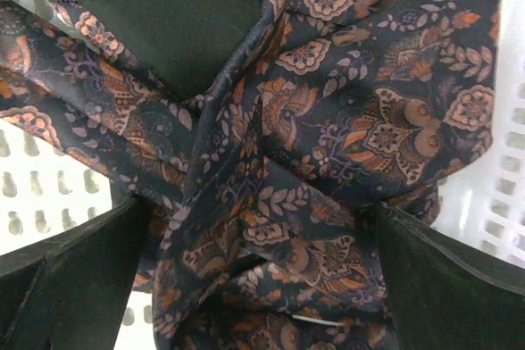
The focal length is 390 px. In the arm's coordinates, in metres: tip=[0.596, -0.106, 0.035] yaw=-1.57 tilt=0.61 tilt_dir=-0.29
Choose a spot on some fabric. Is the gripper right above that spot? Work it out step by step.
Fabric: pixel (340, 115)
Going straight down, the gripper lands at: (258, 207)
Offset right in the image ≈ 0.031 m
Offset up in the image ≈ 0.035 m
Image right, in the arm's axes = (cos(yaw), sin(yaw)) = (cos(-1.57), sin(-1.57)) = (0.001, -1.000)
Image up, in the arm's axes = (-sin(yaw), cos(yaw)) = (1.000, 0.001)
Move = offset right × image right + offset up × image up = 0.031 × (0.001, -1.000) + 0.035 × (1.000, 0.001) = (0.035, -0.031) m
Goal = tip + move = (0.596, -0.106) + (0.035, -0.031) = (0.631, -0.137) m
Distance to move = √(0.035² + (-0.031)²) = 0.047 m
Lined up (within 0.02 m)? 0.047 ≥ 0.02, so no
